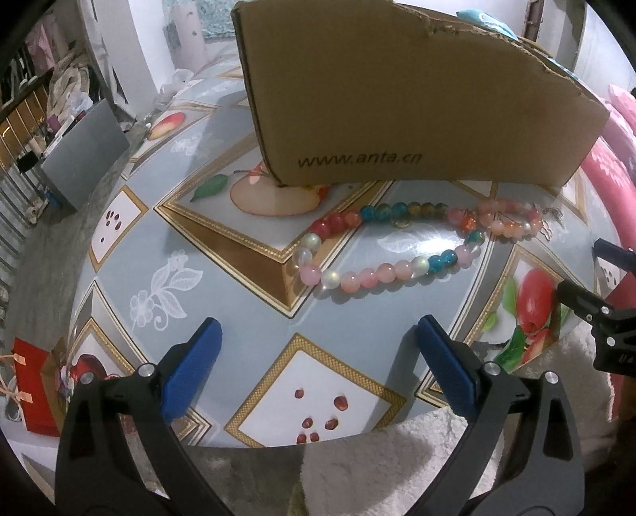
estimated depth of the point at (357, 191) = 0.148 metres
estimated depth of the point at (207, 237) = 0.135 metres
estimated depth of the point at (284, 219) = 0.139 metres
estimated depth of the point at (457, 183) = 0.152 metres
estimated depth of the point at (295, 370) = 0.099 metres
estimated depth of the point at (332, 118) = 0.108 metres
